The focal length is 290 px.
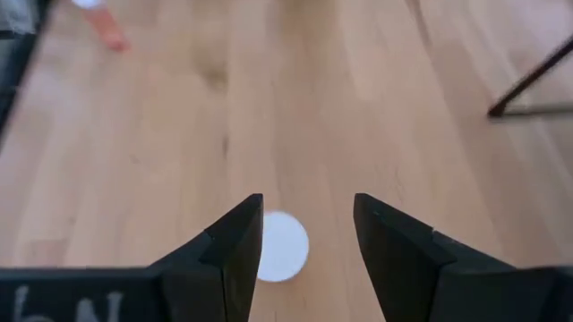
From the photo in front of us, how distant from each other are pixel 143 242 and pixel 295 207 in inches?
5.51

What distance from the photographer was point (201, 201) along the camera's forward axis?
27.2 centimetres

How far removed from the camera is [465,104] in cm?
31.8

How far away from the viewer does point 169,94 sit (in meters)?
0.327

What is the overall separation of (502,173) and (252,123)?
25.6cm

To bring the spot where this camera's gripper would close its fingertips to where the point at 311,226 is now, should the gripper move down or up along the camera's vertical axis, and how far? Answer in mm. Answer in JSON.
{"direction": "down", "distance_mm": 41}

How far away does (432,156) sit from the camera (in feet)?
0.956

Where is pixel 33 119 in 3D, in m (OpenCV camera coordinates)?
(-0.278, -0.046, 0.314)

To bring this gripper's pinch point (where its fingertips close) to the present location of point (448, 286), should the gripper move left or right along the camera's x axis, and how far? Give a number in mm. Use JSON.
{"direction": "right", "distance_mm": 22}

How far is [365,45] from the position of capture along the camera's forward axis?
357mm

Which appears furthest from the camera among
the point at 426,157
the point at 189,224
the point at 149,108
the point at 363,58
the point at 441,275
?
the point at 363,58

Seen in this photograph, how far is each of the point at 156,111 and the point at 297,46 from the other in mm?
184

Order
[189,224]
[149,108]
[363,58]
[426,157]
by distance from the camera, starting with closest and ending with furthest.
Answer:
[189,224]
[426,157]
[149,108]
[363,58]

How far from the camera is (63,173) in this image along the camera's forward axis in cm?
28.5

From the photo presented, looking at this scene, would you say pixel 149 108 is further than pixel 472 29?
No

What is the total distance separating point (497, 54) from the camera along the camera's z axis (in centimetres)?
34.8

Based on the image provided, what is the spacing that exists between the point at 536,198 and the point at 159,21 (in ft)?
1.552

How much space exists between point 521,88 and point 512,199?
10.3cm

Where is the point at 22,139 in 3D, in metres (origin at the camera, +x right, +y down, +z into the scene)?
(-0.279, -0.023, 0.303)

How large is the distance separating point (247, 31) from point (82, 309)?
1.253 feet

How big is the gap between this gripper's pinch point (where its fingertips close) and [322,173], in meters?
0.176

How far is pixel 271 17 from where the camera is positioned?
37.9 centimetres

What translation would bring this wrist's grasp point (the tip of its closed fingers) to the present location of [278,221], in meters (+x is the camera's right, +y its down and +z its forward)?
(-0.015, 0.023, 0.088)

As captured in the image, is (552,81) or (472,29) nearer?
(552,81)

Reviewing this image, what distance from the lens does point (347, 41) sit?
1.178 ft

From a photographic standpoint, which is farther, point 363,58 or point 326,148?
point 363,58

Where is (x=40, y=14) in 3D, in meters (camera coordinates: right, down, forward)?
(-0.322, -0.193, 0.376)
